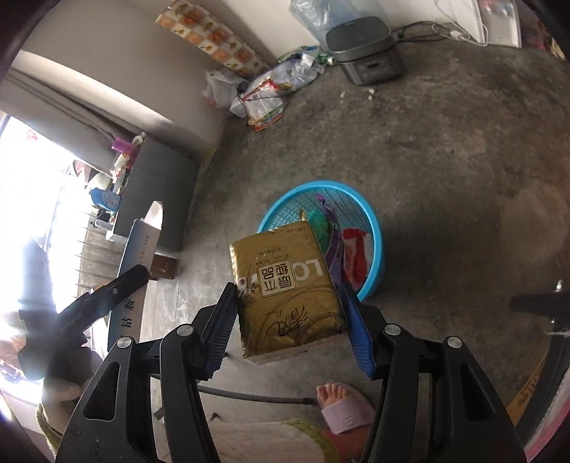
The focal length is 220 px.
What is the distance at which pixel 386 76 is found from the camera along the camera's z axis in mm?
539

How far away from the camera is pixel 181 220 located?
1.06 metres

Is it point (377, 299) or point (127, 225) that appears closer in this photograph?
point (377, 299)

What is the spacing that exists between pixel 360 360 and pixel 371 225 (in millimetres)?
238

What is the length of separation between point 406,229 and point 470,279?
0.616 ft

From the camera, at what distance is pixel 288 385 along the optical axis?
0.51 metres

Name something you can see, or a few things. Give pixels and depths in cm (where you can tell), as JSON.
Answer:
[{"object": "gold tissue pack", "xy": [285, 285], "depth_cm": 10.5}, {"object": "blue basket", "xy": [370, 228]}]

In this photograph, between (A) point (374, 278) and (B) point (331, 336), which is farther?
(A) point (374, 278)

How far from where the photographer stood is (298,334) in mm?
94

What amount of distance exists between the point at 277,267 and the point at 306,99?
0.88 meters

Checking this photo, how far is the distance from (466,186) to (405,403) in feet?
1.70

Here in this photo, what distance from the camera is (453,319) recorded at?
0.33 metres

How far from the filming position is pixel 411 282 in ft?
1.34

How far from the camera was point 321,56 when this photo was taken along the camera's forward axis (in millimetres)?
746

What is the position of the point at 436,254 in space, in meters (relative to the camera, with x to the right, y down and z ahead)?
(0.305, 0.040, 0.389)

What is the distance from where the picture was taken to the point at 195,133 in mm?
1021

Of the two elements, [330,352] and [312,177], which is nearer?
[330,352]

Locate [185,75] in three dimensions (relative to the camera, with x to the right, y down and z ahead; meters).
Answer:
(-0.603, -0.904, 0.878)
